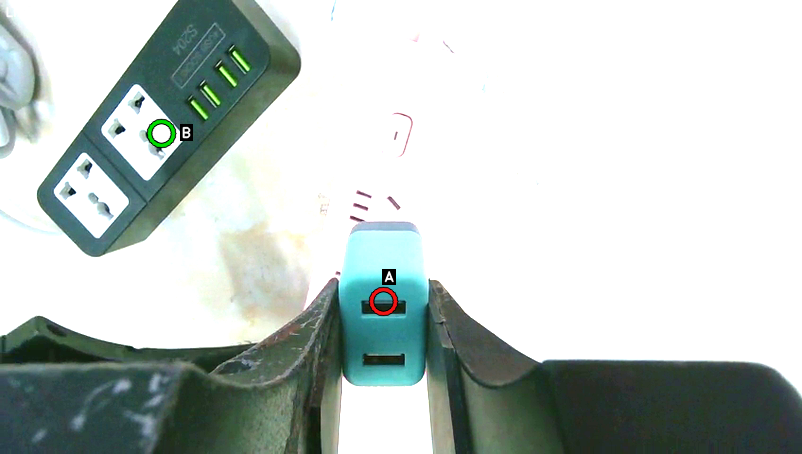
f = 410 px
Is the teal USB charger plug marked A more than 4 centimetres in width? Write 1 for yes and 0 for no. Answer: 0
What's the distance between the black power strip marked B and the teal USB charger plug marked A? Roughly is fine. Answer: The distance is about 15 centimetres.
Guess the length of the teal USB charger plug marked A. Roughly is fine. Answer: Around 5 centimetres long.
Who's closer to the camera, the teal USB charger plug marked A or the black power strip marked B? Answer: It looks like the teal USB charger plug is nearer.
